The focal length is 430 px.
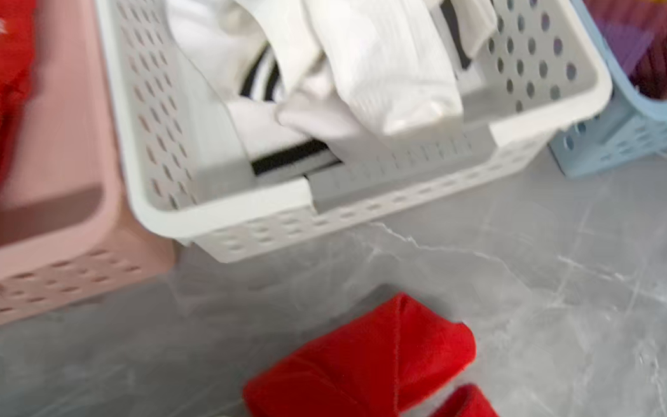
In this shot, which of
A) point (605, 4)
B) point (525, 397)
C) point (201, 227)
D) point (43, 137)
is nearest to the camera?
point (201, 227)

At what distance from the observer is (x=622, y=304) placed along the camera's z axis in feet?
0.742

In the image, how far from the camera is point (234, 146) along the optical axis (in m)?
0.268

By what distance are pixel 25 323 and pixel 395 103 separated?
0.218 m

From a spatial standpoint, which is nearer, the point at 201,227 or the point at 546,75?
the point at 201,227

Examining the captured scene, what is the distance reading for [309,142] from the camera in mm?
267

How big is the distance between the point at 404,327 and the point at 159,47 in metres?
0.204

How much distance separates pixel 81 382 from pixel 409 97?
0.211 meters

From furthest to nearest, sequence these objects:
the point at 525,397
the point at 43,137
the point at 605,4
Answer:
the point at 43,137 > the point at 605,4 > the point at 525,397

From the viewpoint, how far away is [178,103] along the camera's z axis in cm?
26.4

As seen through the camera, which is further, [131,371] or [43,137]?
[43,137]

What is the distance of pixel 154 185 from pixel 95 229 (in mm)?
27

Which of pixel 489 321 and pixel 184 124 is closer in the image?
pixel 489 321

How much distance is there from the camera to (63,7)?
0.313 metres

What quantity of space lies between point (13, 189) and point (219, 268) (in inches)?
4.84

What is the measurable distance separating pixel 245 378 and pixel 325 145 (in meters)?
0.132

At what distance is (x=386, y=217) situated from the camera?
0.833 feet

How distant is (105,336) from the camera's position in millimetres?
237

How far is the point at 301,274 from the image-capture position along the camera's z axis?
24.4cm

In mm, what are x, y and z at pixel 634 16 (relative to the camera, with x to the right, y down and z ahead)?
(175, -104, 233)

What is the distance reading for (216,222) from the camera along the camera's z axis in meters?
0.169

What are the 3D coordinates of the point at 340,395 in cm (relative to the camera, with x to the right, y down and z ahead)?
(0.4, 8.5, 20.3)

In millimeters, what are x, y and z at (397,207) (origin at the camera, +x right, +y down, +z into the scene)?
(38, 0, 250)
